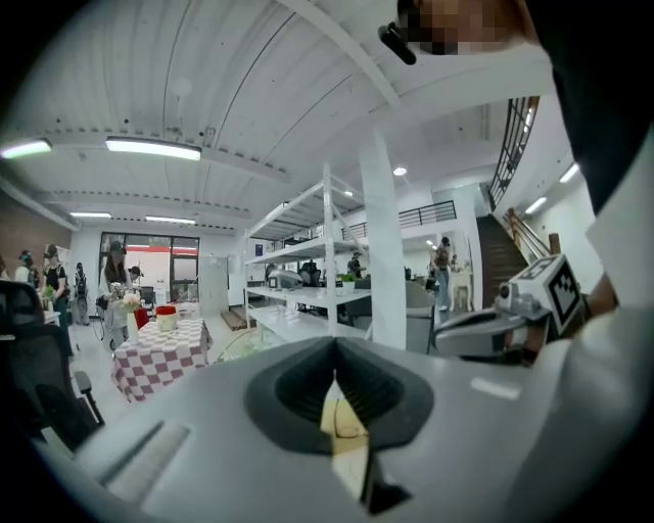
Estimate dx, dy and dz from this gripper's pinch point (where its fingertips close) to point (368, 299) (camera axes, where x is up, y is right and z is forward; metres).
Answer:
(-0.384, 0.396, 1.519)

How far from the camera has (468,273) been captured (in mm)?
2387

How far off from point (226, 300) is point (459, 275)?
626.1 centimetres

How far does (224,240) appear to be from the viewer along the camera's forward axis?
4358 mm

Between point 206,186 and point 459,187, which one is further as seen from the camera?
point 459,187

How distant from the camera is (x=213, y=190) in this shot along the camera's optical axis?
247.9 cm

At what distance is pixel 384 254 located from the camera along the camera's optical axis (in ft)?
3.98

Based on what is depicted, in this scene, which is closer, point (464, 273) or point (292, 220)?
point (292, 220)

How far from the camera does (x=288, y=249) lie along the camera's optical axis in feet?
4.38

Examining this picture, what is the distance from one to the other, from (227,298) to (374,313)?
15.985 ft

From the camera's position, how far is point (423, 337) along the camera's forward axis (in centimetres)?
173.7

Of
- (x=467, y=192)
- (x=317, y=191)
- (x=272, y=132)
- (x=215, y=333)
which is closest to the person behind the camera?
(x=317, y=191)

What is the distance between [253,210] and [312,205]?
292.0 cm

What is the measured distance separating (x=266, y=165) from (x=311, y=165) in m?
0.75

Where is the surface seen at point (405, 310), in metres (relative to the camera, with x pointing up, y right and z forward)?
(-0.440, 0.645, 1.237)

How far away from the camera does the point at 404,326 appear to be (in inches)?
47.80

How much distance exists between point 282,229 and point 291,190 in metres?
0.87

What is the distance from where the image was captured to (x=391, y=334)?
1.15 metres

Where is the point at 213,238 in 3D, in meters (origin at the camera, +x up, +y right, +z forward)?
(0.677, -3.723, 4.118)

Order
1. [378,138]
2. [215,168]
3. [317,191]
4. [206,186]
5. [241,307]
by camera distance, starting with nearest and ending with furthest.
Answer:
[317,191]
[378,138]
[215,168]
[206,186]
[241,307]

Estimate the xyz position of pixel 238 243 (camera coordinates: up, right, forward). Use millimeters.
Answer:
(551, -3118, 4694)

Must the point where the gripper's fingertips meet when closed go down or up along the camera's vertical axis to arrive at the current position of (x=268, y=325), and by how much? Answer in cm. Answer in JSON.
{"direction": "down", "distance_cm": 73.3}

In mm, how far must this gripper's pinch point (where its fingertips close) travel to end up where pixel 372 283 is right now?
1207

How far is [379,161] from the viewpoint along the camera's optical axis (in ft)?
4.05

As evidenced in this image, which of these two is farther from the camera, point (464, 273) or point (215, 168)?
point (464, 273)

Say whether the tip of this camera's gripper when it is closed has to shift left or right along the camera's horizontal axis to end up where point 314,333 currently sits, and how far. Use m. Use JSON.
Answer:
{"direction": "left", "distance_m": 0.184}

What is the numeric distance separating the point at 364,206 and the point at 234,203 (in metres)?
3.24
